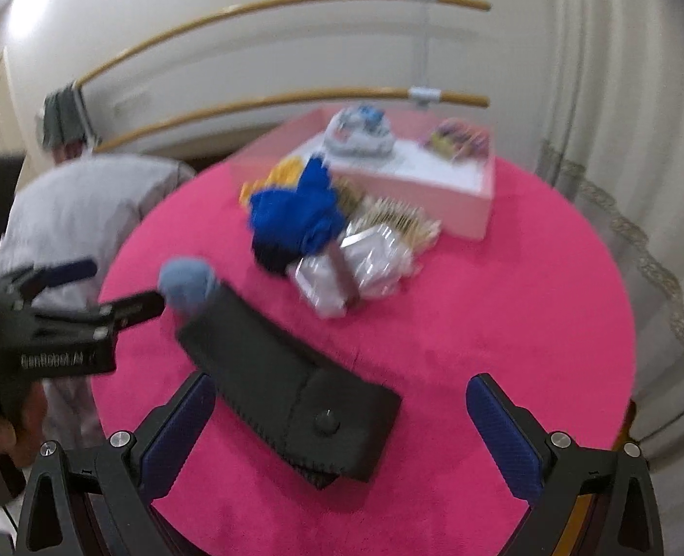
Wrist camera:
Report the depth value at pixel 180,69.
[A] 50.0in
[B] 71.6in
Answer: A
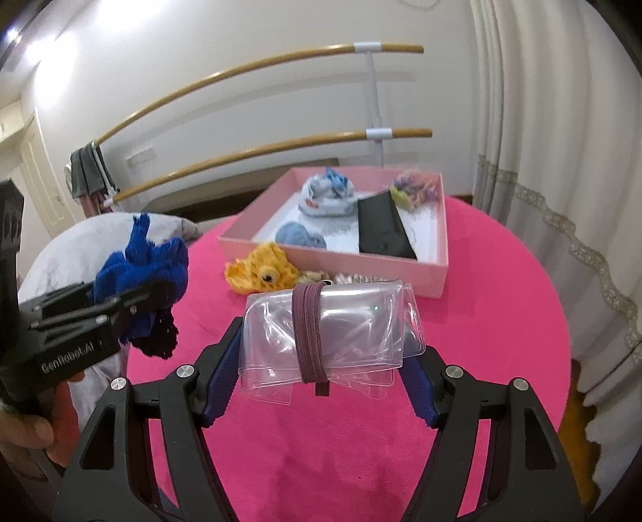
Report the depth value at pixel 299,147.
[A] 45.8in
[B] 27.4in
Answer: A
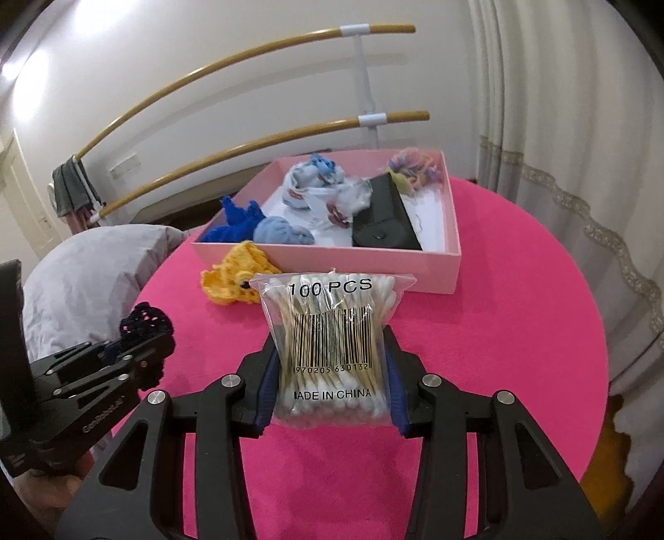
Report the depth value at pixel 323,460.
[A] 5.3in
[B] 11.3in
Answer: A
